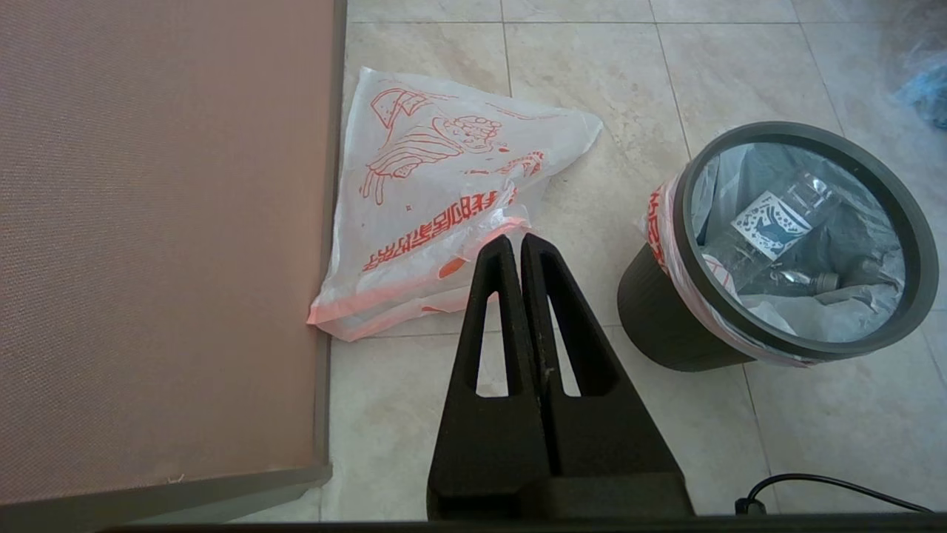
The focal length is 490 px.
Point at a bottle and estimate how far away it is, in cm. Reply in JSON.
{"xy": [790, 208], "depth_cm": 55.9}
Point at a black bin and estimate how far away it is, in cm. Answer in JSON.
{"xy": [669, 334], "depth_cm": 60.2}
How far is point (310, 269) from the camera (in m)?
0.574
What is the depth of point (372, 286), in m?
0.515
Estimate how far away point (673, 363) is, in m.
0.682
